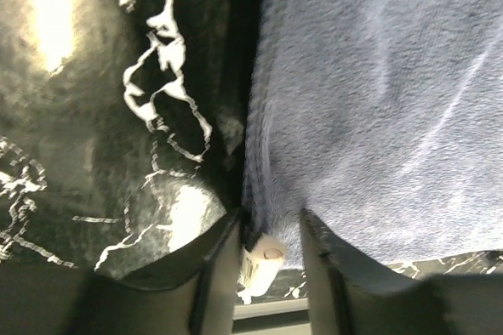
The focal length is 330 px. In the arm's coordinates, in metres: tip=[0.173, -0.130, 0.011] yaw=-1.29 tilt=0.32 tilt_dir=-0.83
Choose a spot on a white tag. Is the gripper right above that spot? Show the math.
White tag: pixel (261, 264)
Going straight down, the gripper lands at: (269, 216)
Error right in the image: about -0.007 m
Error up in the image: about -0.010 m
Image right, in the arm's axes = (cos(yaw), sin(yaw)) = (cos(-1.29), sin(-1.29)) = (0.277, -0.961)
Image up, in the arm's axes = (-sin(yaw), cos(yaw)) = (0.961, 0.277)
Move = error right * image right + error up * image up = -0.007 * (0.277, -0.961) + (-0.010) * (0.961, 0.277) = (-0.012, 0.004) m
Target = tip + move = (0.173, -0.130) + (-0.012, 0.004) = (0.161, -0.126) m
Distance to move = sqrt((-0.012)^2 + 0.004^2) = 0.013 m
Lined up (within 0.02 m)? 0.013 < 0.02, so yes
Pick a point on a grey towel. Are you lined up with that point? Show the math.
Grey towel: pixel (396, 120)
Going straight down, the gripper lands at: (269, 216)
Error right in the image: about 0.049 m
Error up in the image: about 0.045 m
Image right, in the arm's axes = (cos(yaw), sin(yaw)) = (cos(-1.29), sin(-1.29)) = (0.277, -0.961)
Image up, in the arm's axes = (-sin(yaw), cos(yaw)) = (0.961, 0.277)
Move = error right * image right + error up * image up = 0.049 * (0.277, -0.961) + 0.045 * (0.961, 0.277) = (0.057, -0.035) m
Target = tip + move = (0.173, -0.130) + (0.057, -0.035) = (0.230, -0.165) m
Distance to move = sqrt(0.057^2 + (-0.035)^2) = 0.067 m
Lined up (within 0.02 m)? 0.067 >= 0.02, so no
